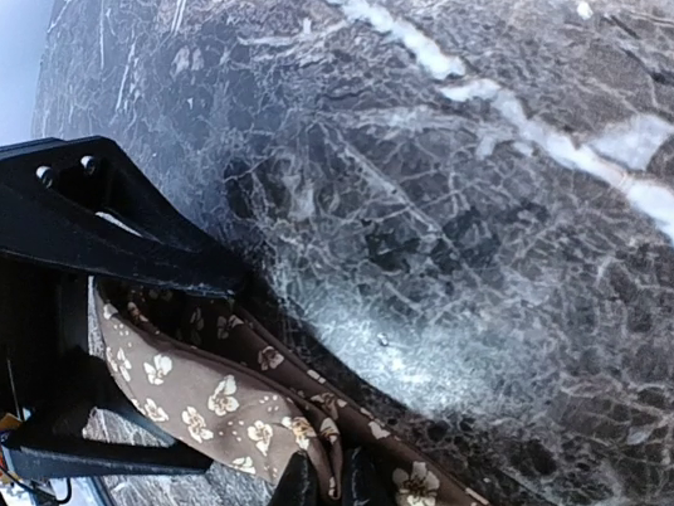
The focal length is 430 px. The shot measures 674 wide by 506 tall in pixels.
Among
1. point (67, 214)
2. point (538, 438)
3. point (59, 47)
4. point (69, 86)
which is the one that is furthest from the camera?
point (59, 47)

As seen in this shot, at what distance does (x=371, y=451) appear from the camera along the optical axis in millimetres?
88

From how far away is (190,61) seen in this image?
0.477 ft

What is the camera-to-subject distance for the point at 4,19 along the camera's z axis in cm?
41.2

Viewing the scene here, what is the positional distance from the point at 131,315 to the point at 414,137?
0.10 metres

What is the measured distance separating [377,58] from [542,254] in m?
0.05

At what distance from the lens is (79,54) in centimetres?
27.9

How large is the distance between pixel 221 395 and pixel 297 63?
8.7 centimetres

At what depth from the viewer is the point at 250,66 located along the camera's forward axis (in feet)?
0.39

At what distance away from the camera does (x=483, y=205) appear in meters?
0.07

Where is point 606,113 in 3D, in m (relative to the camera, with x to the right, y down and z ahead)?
(0.044, -0.022, 0.058)

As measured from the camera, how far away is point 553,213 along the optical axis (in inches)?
2.60

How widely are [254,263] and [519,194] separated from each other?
0.08m

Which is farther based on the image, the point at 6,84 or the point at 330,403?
the point at 6,84

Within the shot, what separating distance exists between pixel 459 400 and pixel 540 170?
0.05 meters

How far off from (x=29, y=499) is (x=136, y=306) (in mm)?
3515

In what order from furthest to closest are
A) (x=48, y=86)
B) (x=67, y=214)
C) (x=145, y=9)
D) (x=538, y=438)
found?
(x=48, y=86) > (x=145, y=9) > (x=67, y=214) > (x=538, y=438)

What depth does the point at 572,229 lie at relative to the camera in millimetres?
64

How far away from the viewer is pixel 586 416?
0.06 metres

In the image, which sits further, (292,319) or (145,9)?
(145,9)

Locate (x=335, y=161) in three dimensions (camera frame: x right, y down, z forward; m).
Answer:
(0.000, -0.021, 0.099)

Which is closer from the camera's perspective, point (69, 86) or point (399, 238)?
point (399, 238)

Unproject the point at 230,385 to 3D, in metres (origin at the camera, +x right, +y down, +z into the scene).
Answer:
(-0.026, 0.032, 0.100)
